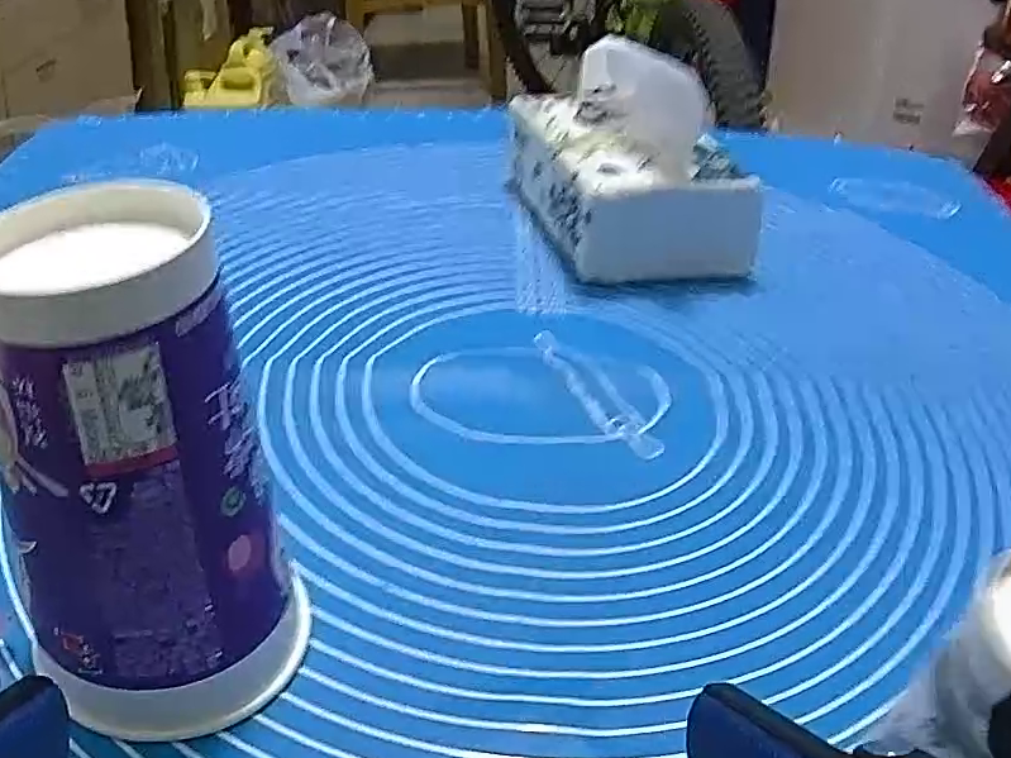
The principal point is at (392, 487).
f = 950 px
Report the vector from the camera to the purple cup as three numbers in metres, with axes x forward, y left, z up.

0.191, 0.052, -0.002

